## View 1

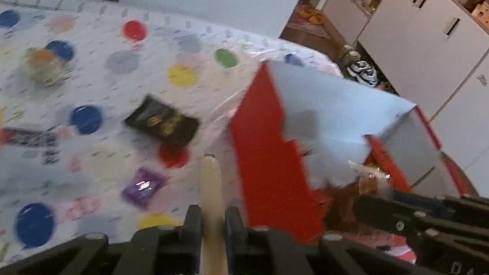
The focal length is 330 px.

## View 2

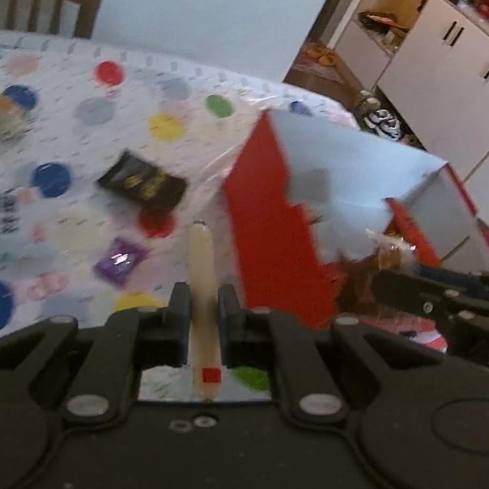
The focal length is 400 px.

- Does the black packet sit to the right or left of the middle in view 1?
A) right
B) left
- B) left
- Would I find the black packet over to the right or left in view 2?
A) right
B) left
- B) left
